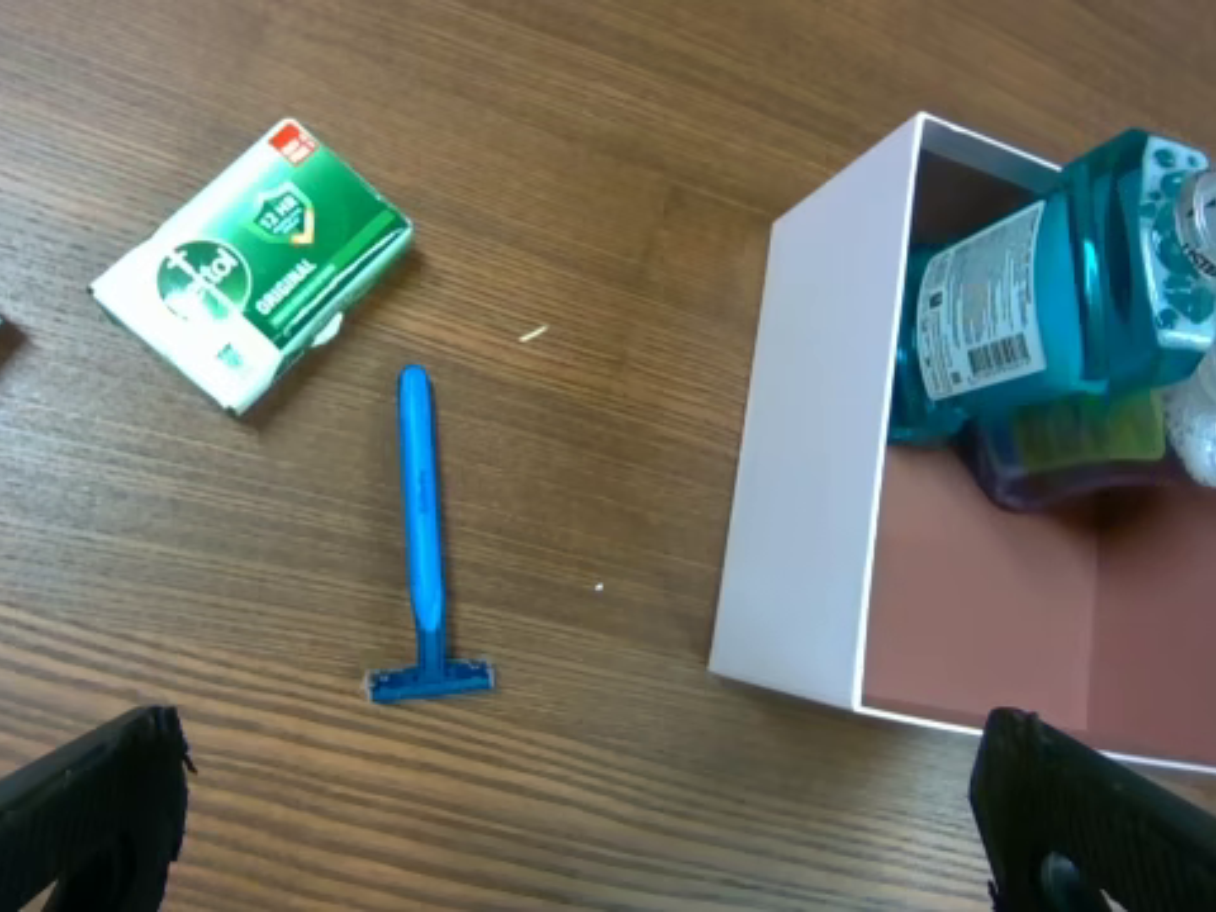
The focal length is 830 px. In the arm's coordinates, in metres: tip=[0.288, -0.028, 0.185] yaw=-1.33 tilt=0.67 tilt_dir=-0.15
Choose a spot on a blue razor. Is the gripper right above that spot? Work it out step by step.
Blue razor: at (444, 675)
Spot straight below the gripper: (417, 642)
Gap right in the picture: about 0.010 m
Gap up in the picture: about -0.012 m
Picture right, in the arm's axes = (cos(yaw), sin(yaw)) = (cos(-1.33), sin(-1.33)) = (0.238, -0.971)
Picture up, in the arm's axes = (-sin(yaw), cos(yaw)) = (0.971, 0.238)
Move = gap right * picture right + gap up * picture up = 0.010 * (0.238, -0.971) + (-0.012) * (0.971, 0.238) = (-0.009, -0.013) m
Goal = tip + move = (0.288, -0.028) + (-0.009, -0.013) = (0.279, -0.041) m
Distance to move = sqrt((-0.009)^2 + (-0.013)^2) = 0.016 m
Lined up (within 0.02 m)? 0.016 < 0.02, so yes
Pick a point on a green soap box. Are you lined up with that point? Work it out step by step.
Green soap box: at (259, 264)
Spot straight below the gripper: (417, 642)
Gap right in the picture: about -0.056 m
Gap up in the picture: about 0.118 m
Picture right, in the arm's axes = (cos(yaw), sin(yaw)) = (cos(-1.33), sin(-1.33)) = (0.238, -0.971)
Picture up, in the arm's axes = (-sin(yaw), cos(yaw)) = (0.971, 0.238)
Move = gap right * picture right + gap up * picture up = -0.056 * (0.238, -0.971) + 0.118 * (0.971, 0.238) = (0.101, 0.082) m
Goal = tip + move = (0.288, -0.028) + (0.101, 0.082) = (0.389, 0.054) m
Distance to move = sqrt(0.101^2 + 0.082^2) = 0.130 m
Lined up (within 0.02 m)? 0.130 >= 0.02, so no
